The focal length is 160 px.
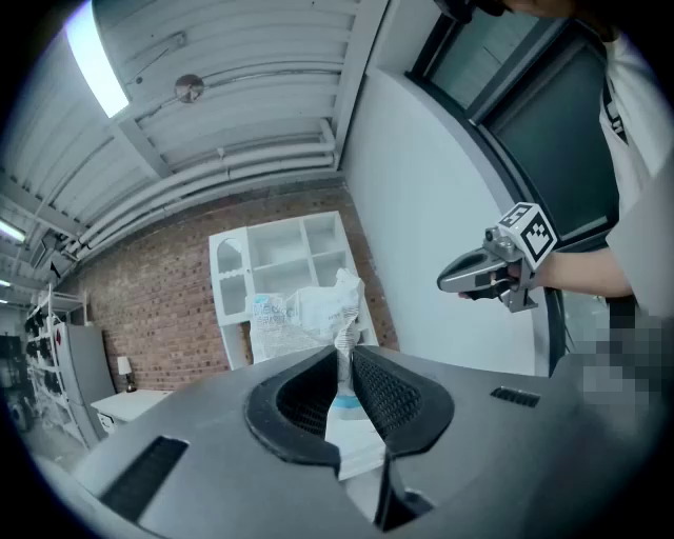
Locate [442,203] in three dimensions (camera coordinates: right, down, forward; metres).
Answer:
(0.536, -0.341, 0.707)

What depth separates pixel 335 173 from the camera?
1.664m

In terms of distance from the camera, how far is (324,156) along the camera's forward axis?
1.317 meters

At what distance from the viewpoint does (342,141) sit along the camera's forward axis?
4.377 feet

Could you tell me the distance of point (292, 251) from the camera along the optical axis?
1313mm

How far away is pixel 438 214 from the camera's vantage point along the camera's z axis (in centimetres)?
75.6

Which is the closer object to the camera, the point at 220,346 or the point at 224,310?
the point at 224,310

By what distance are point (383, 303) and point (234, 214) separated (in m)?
1.680

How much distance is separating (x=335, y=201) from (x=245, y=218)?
0.903 meters

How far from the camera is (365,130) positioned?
1.078 m

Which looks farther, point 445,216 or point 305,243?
point 305,243

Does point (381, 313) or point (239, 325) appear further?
point (381, 313)

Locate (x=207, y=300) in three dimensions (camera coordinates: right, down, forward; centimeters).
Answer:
(-113.0, 27.0, 112.4)

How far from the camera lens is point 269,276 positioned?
122.9 cm

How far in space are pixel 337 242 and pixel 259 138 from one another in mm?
1300

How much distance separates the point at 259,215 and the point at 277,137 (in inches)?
31.97

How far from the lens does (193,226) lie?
1.207m

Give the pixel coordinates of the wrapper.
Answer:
(306, 313)
